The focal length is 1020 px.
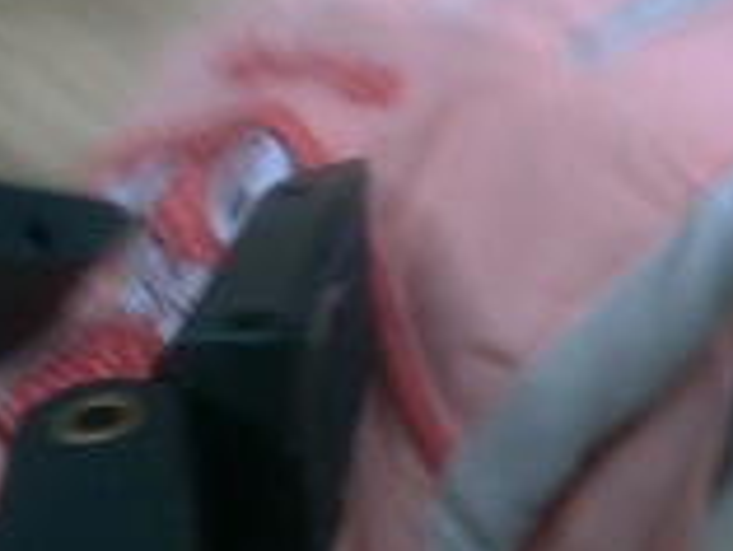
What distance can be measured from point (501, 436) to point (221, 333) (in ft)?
0.093

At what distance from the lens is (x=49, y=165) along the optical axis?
20.9 cm

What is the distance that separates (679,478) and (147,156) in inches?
2.62

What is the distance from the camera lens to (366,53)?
4.49 inches

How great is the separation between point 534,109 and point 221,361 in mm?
43

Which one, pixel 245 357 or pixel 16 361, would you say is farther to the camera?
pixel 16 361

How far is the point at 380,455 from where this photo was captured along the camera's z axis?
9.1 centimetres

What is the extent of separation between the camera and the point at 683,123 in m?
0.092

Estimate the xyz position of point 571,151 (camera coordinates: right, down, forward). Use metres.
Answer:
(0.019, -0.012, 0.093)

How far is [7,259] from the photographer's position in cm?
9.1

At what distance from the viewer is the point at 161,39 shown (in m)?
0.221

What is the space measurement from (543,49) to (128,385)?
5.7 centimetres

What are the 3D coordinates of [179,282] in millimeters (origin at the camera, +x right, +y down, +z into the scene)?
(-18, 1, 104)

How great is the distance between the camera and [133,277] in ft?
0.350

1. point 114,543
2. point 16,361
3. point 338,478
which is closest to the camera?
point 114,543

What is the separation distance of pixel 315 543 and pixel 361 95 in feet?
0.165

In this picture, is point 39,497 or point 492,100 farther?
point 492,100

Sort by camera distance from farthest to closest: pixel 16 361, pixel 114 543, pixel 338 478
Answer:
pixel 16 361 → pixel 338 478 → pixel 114 543

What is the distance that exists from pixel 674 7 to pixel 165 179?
0.193ft

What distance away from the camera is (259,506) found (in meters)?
0.074

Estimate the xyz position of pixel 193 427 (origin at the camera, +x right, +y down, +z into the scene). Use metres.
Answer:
(-0.011, 0.010, 0.071)

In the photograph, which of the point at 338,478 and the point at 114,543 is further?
the point at 338,478

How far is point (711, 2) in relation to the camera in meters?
0.107
